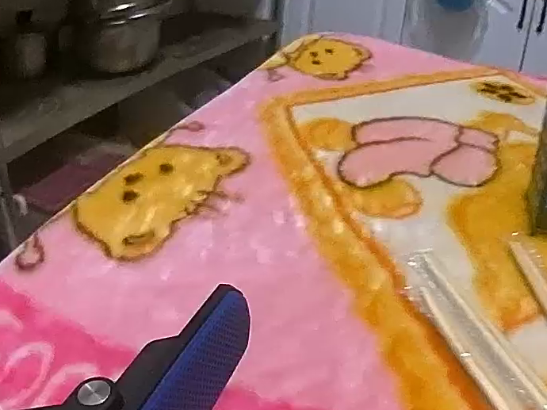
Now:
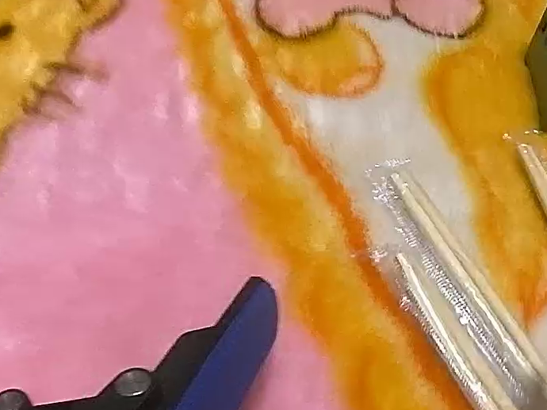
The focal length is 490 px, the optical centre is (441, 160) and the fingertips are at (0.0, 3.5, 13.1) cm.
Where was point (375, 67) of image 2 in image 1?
[416, 203]
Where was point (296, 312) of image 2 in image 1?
[357, 314]
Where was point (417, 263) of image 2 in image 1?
[434, 296]
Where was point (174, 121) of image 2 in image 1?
[288, 225]
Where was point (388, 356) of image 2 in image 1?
[410, 339]
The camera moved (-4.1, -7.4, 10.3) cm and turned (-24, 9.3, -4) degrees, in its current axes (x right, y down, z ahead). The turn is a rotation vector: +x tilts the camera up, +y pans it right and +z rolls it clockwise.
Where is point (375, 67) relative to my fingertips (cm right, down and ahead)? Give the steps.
Same point in image 1: (416, 203)
Lens distortion: small
With the camera's turn undone = (416, 203) rotated by (24, -9.3, 4) degrees = (335, -15)
Disparity in y = -15 - 67 = -82 px
Pixels from centre = -15 - 160 = -175 px
Depth = (focal length · move down - pixels from centre · move ahead) / disparity = (490 · (-7.4) - (-175) · 10.3) / (-82) = (-3626 - (-1802.5)) / (-82) = -1823.5 / (-82) = 22.2 cm
Right of the camera = (x - centre x) · depth / focal length = (375 - 441) · 22.2 / 490 = -3.0 cm
Down from the camera = (y - centre y) · depth / focal length = (67 - 160) · 22.2 / 490 = -4.2 cm
From the fingertips = (right, down, depth) - fingertips = (-3.0, -4.2, 22.2) - (0.0, 3.5, 13.1) = (-3.0, -7.7, 9.1) cm
Is that point where the fingertips would close? no
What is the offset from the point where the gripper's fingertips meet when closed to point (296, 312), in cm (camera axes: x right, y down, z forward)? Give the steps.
Same point in image 1: (357, 314)
Lens distortion: noticeable, but triangulation still works here
With the camera's turn undone = (357, 314) rotated by (24, -9.3, 4) degrees = (272, 96)
Disparity in y = 96 - 312 = -216 px
Pixels from centre = 96 - 160 = -64 px
Depth = (focal length · move down - pixels from centre · move ahead) / disparity = (490 · (-7.4) - (-64) · 10.3) / (-216) = (-3626 - (-659.2)) / (-216) = -2966.8 / (-216) = 13.7 cm
Right of the camera ≈ -4.4 cm
Down from the camera ≈ 4.6 cm
From the fingertips = (right, down, depth) - fingertips = (-4.4, 4.6, 13.7) - (0.0, 3.5, 13.1) = (-4.4, 1.1, 0.6) cm
Is that point where the fingertips would close? maybe
